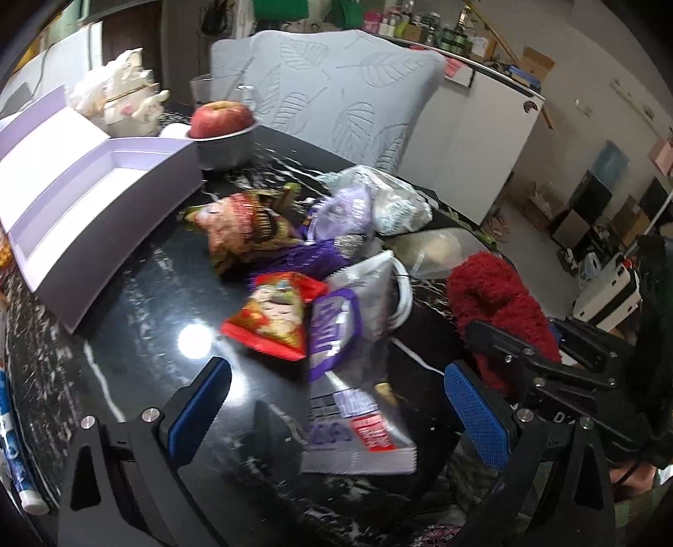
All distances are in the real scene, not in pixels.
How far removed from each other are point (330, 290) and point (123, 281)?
7.11 inches

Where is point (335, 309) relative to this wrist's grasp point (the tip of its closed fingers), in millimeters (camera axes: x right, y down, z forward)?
(0, -22, 2)

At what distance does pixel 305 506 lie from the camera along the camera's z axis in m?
0.10

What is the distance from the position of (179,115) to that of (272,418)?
2.128ft

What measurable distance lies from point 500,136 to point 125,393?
163.0cm

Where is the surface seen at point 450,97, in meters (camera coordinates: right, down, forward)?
(0.628, -1.021, 1.029)

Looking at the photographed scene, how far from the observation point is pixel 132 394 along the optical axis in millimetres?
121

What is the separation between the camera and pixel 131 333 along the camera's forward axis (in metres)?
0.15

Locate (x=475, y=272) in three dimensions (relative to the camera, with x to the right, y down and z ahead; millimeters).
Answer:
(87, -8, 144)

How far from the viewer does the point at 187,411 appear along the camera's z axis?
6.8 centimetres

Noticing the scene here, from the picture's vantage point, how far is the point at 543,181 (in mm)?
1649

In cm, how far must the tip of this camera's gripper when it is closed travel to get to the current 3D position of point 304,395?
3.9

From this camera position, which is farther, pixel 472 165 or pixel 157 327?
pixel 472 165

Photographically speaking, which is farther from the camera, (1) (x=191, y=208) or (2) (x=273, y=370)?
(1) (x=191, y=208)

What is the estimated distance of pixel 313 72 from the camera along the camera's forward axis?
39.4 cm

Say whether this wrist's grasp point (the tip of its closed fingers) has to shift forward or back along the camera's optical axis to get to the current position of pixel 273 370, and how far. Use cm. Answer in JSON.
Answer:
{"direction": "forward", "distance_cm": 2.0}

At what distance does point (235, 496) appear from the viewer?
0.330ft

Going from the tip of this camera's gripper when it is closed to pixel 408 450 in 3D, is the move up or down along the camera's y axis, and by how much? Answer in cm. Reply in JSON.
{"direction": "down", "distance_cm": 3.6}

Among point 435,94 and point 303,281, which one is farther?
point 435,94

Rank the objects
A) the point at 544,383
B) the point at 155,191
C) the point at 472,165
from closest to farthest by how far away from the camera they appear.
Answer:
the point at 544,383, the point at 155,191, the point at 472,165

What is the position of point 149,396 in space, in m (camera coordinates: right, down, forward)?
(-0.121, 0.073, 0.124)

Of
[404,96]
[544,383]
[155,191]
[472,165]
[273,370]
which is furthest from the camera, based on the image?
[472,165]

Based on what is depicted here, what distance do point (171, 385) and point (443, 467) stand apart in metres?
0.18

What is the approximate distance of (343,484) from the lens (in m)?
0.11

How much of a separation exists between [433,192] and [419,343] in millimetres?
1561

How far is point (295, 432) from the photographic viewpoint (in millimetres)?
130

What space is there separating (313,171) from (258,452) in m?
0.29
